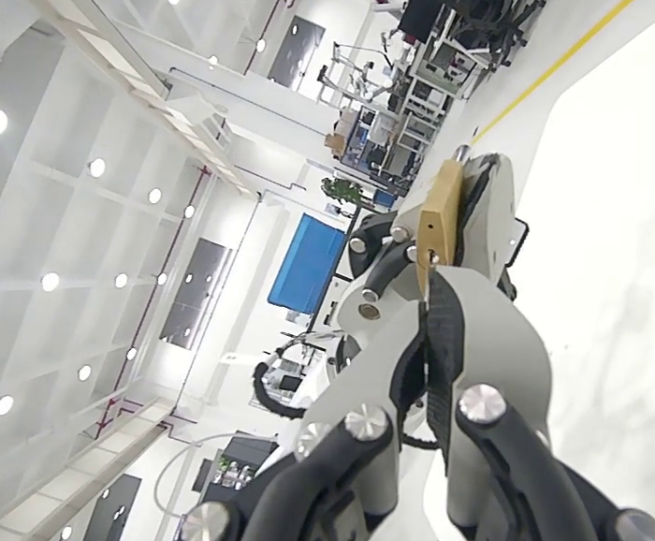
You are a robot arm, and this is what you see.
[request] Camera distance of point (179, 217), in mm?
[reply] 6423 mm.
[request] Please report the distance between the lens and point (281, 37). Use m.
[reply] 6.485 m.
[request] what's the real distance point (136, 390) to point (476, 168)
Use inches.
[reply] 265.6 in.
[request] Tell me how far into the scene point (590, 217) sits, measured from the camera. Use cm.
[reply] 39.5 cm.
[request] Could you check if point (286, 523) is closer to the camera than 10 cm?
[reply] Yes.
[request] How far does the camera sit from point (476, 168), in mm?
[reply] 171 mm.
